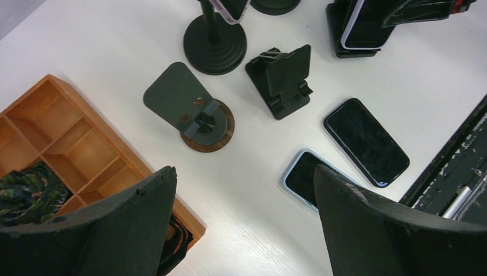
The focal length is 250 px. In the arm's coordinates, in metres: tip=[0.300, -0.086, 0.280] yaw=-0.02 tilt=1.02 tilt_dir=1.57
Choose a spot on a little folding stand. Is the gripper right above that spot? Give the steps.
Little folding stand: pixel (278, 70)
Where the gripper would land: (250, 172)
Error right in the image ≈ 0.040 m
Error up in the image ≈ 0.135 m
Image right, in the arm's axes = (cos(yaw), sin(yaw)) = (cos(-0.02), sin(-0.02)) = (1.000, -0.020)
Image up, in the arm's axes = (-sin(yaw), cos(yaw)) = (0.020, 1.000)
Move = error right × image right + error up × image up = 0.040 × (1.000, -0.020) + 0.135 × (0.020, 1.000) = (0.043, 0.134) m
Target = tip + move = (0.300, -0.086) + (0.043, 0.134) = (0.343, 0.048) m
Length of the move = √(0.043² + 0.134²) = 0.141 m
Lined up (within 0.02 m)? 0.141 ≥ 0.02, so no
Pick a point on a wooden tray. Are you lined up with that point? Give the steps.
Wooden tray: pixel (70, 140)
Where the gripper would land: (250, 172)
Error right in the image ≈ -0.287 m
Error up in the image ≈ 0.052 m
Image right, in the arm's axes = (cos(yaw), sin(yaw)) = (cos(-0.02), sin(-0.02)) = (1.000, -0.020)
Image up, in the arm's axes = (-sin(yaw), cos(yaw)) = (0.020, 1.000)
Move = error right × image right + error up × image up = -0.287 × (1.000, -0.020) + 0.052 × (0.020, 1.000) = (-0.286, 0.058) m
Target = tip + move = (0.300, -0.086) + (-0.286, 0.058) = (0.014, -0.028) m
Length of the move = √((-0.286)² + 0.058²) = 0.292 m
Lined up (within 0.02 m)? 0.292 ≥ 0.02, so no
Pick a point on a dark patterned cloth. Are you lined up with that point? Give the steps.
Dark patterned cloth: pixel (34, 192)
Where the gripper would land: (250, 172)
Error right in the image ≈ -0.298 m
Error up in the image ≈ -0.027 m
Image right, in the arm's axes = (cos(yaw), sin(yaw)) = (cos(-0.02), sin(-0.02)) = (1.000, -0.020)
Image up, in the arm's axes = (-sin(yaw), cos(yaw)) = (0.020, 1.000)
Move = error right × image right + error up × image up = -0.298 × (1.000, -0.020) + (-0.027) × (0.020, 1.000) = (-0.299, -0.021) m
Target = tip + move = (0.300, -0.086) + (-0.299, -0.021) = (0.001, -0.107) m
Length of the move = √((-0.299)² + (-0.021)²) = 0.300 m
Lined up (within 0.02 m)? 0.300 ≥ 0.02, so no
